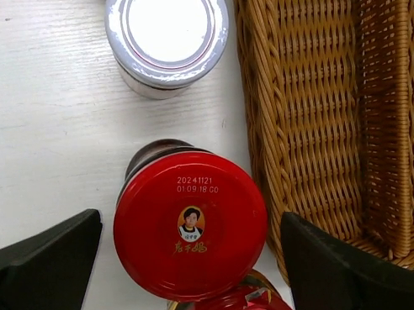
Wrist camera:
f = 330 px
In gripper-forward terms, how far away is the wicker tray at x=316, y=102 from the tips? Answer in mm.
141 millimetres
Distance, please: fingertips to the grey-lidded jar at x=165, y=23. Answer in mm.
94 millimetres
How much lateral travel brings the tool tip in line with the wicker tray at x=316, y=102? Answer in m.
right: 0.100 metres
